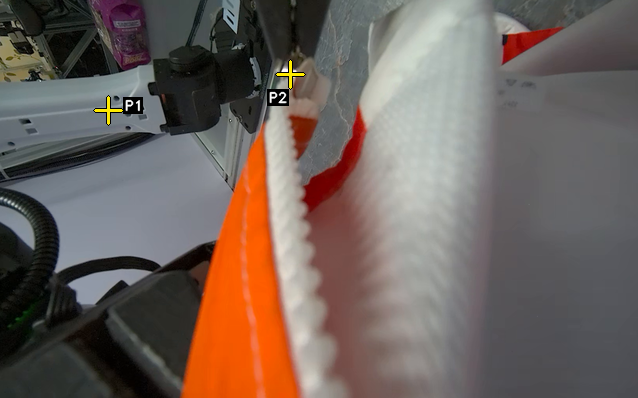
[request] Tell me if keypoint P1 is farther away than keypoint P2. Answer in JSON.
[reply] {"result": true}
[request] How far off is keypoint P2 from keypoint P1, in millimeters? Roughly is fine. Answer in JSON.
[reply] {"result_mm": 297}
